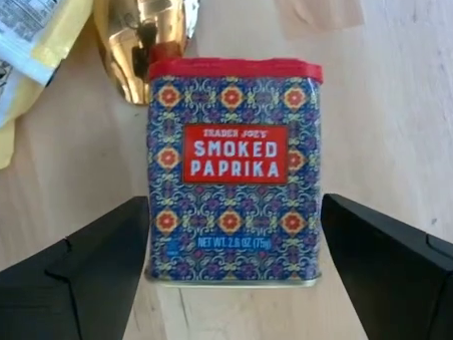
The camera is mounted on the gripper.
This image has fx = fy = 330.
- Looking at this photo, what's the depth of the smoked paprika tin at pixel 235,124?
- 4.4 inches
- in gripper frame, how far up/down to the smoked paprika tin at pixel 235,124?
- up by 1.1 inches
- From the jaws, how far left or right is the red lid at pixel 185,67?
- left by 0.8 inches
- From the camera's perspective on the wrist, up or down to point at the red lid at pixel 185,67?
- up
